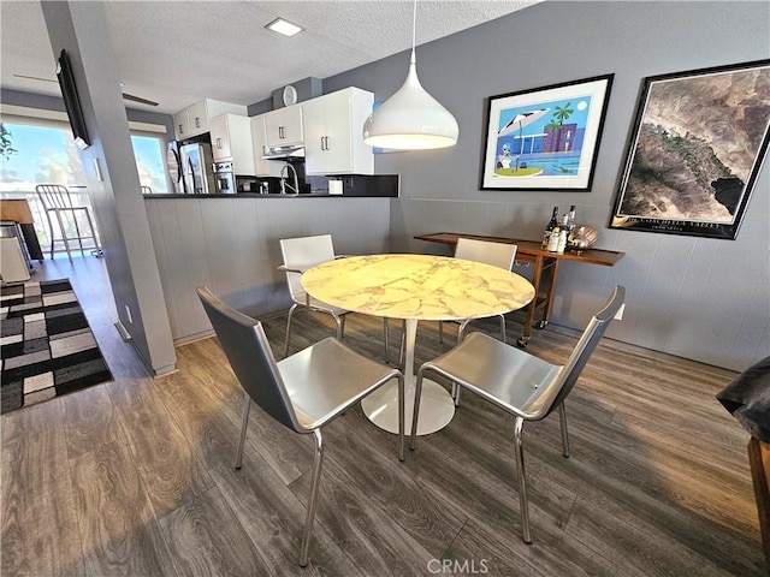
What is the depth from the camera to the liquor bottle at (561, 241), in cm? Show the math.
Edge pixels: (564, 229), (560, 254)
Physical span across the line of sight ≈ 17.5 cm
Span in pixels = sqrt((564 - 560)^2 + (254 - 229)^2) = 25 px
Focal length ≈ 310 px
Depth = focal length * physical span / span in pixels = 310 * 17.5 / 25 = 217.0 cm
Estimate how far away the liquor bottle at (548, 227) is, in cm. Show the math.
Edge pixels: (558, 208), (542, 248)
Physical span across the line of sight ≈ 32.1 cm
Span in pixels = sqrt((558 - 542)^2 + (248 - 208)^2) = 43 px
Depth = focal length * physical span / span in pixels = 310 * 32.1 / 43 = 231.4 cm
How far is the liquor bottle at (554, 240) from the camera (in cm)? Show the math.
Edge pixels: (556, 226), (553, 252)
Physical span across the line of sight ≈ 18.2 cm
Span in pixels = sqrt((556 - 553)^2 + (252 - 226)^2) = 26 px
Depth = focal length * physical span / span in pixels = 310 * 18.2 / 26 = 217.0 cm
